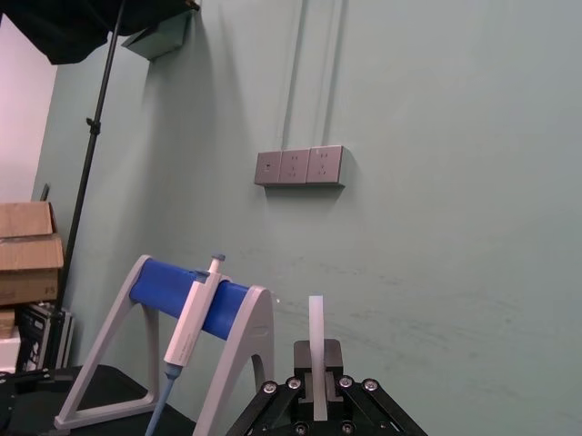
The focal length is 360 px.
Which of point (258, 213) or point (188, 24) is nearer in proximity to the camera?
point (258, 213)

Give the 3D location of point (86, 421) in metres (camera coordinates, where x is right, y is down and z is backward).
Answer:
(-0.322, 0.308, -0.550)

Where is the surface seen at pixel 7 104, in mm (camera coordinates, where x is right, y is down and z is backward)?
(-1751, -727, -2167)

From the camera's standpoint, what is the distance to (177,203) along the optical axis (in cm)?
121.9

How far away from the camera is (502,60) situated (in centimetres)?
65.5

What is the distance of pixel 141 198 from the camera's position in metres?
1.38

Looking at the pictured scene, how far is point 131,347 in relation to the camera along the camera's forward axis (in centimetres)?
128.1

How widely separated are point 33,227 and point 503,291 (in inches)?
71.86

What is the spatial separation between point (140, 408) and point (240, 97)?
86.7 centimetres

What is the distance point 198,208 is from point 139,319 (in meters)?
0.48

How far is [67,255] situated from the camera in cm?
106.3

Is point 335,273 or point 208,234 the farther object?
point 208,234

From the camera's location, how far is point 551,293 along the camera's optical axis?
1.820ft

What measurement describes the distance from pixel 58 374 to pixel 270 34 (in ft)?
3.28

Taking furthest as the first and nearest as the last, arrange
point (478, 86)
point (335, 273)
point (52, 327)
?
point (52, 327)
point (335, 273)
point (478, 86)

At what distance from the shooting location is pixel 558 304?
54.7 cm

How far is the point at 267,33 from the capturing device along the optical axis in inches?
42.13

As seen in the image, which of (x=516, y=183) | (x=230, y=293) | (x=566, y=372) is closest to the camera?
(x=230, y=293)

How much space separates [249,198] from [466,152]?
0.56 metres

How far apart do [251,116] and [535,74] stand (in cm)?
70.2

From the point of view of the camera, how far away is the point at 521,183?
0.60 m

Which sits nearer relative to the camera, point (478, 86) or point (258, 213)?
point (478, 86)

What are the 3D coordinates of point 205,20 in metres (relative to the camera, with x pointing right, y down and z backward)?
(-0.324, -0.744, -1.296)
